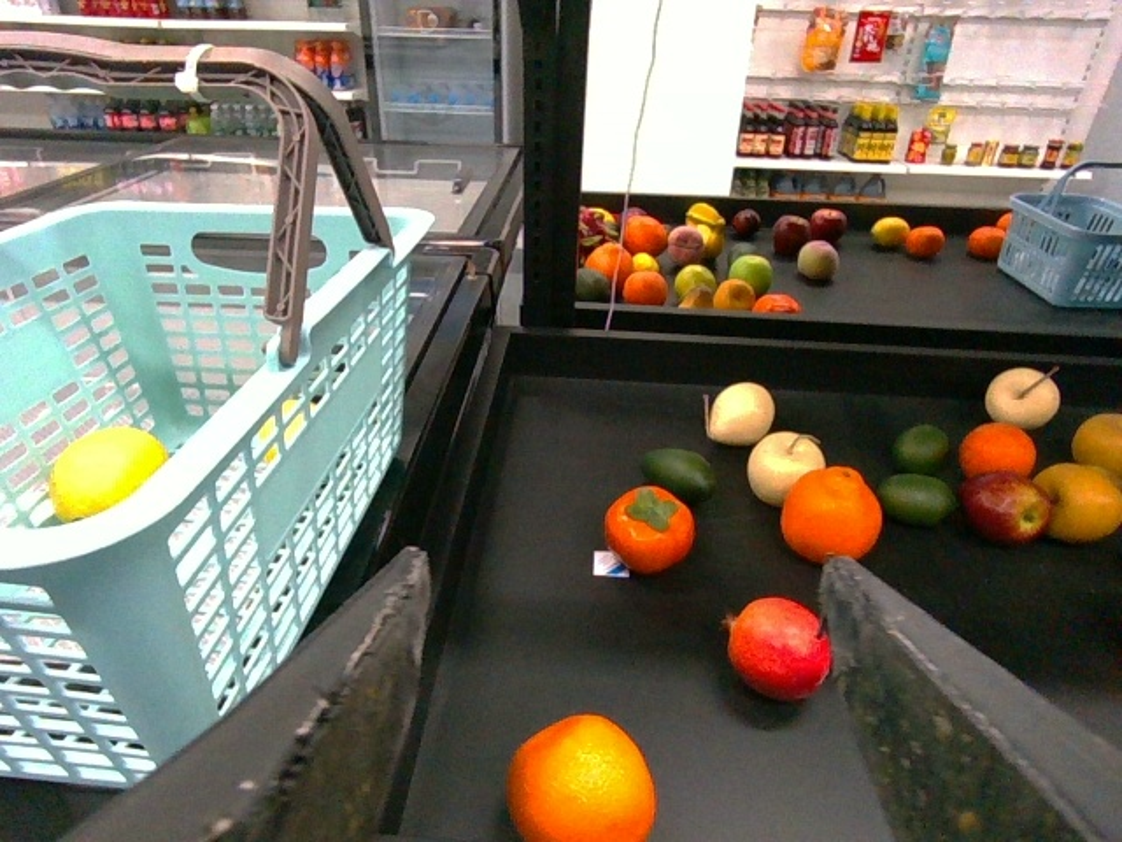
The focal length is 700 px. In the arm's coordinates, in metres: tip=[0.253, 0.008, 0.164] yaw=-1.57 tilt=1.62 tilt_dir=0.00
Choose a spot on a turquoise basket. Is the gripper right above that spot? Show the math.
Turquoise basket: at (263, 507)
Where the gripper would land: below the picture
Error right in the picture ≈ -0.137 m
Error up in the picture ≈ 0.183 m
Picture right, in the arm's axes = (cos(yaw), sin(yaw)) = (cos(-1.57), sin(-1.57)) = (0.001, -1.000)
Picture up, in the arm's axes = (-sin(yaw), cos(yaw)) = (1.000, 0.001)
Move = error right · picture right + error up · picture up = -0.137 · (0.001, -1.000) + 0.183 · (1.000, 0.001) = (0.183, 0.137) m
Goal = tip + move = (0.253, 0.008) + (0.183, 0.137) = (0.436, 0.145) m
Length of the move = √(0.183² + 0.137²) = 0.229 m
Lined up (within 0.02 m)? 0.229 ≥ 0.02, so no
